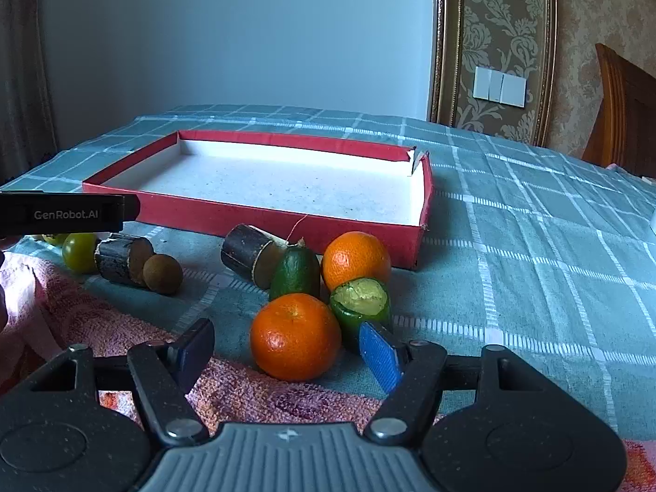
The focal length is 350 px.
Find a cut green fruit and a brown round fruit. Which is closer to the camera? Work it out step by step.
Cut green fruit: pixel (360, 305), depth ≈ 17.0 cm
Brown round fruit: pixel (162, 274), depth ≈ 21.4 cm
Compare the depths: 17.0 < 21.4
Closer to the camera: cut green fruit
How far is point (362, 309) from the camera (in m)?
0.168
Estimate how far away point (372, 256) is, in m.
0.195
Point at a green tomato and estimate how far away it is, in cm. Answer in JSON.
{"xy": [78, 251], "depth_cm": 22.8}
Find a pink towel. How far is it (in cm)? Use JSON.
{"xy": [113, 333], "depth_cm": 16.4}
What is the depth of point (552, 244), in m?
0.271
